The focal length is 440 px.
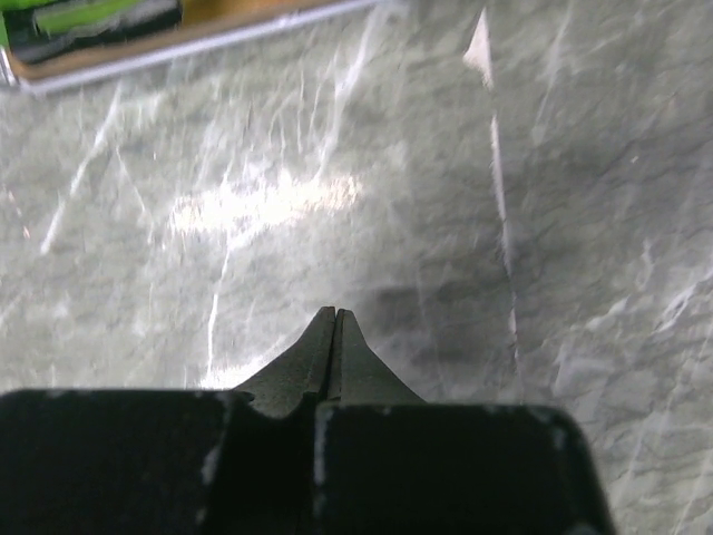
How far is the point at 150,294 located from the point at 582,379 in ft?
0.60

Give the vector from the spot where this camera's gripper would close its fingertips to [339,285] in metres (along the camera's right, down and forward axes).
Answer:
(-0.001, -0.011, 0.030)

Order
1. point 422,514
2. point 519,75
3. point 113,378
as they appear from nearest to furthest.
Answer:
point 422,514 < point 519,75 < point 113,378

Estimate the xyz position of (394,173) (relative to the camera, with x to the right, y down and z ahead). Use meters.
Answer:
(0.016, -0.038, 0.172)

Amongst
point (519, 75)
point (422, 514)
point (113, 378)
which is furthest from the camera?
point (113, 378)

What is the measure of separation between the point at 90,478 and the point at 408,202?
154 millimetres

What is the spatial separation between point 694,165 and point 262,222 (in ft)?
0.55

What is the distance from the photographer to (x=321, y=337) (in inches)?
4.58

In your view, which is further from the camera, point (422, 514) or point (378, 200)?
point (378, 200)

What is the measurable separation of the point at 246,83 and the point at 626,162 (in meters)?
0.15

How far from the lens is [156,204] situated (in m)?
0.18

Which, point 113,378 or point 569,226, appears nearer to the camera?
point 569,226

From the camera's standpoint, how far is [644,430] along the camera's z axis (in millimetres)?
178

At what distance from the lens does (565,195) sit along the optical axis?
0.551 ft

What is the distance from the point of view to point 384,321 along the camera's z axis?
18.0cm

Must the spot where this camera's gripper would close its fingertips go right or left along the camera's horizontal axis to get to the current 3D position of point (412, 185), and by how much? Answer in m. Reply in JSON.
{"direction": "right", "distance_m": 0.029}

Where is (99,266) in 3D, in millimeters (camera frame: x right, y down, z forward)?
(-110, -1, 186)

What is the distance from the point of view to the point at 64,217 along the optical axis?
18.4 cm

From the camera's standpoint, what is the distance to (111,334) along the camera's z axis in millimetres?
190

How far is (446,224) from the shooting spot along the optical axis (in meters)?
0.17

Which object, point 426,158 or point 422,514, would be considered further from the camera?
point 426,158

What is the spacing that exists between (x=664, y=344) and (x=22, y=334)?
0.27 m

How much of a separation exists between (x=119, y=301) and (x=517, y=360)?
6.70 inches

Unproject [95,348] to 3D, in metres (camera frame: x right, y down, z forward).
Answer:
(-0.115, 0.034, 0.191)

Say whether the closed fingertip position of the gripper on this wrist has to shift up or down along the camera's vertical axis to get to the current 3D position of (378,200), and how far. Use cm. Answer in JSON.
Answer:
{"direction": "up", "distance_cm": 4.6}

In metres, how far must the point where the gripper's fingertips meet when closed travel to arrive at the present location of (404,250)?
0.04

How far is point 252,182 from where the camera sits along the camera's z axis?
17.6cm
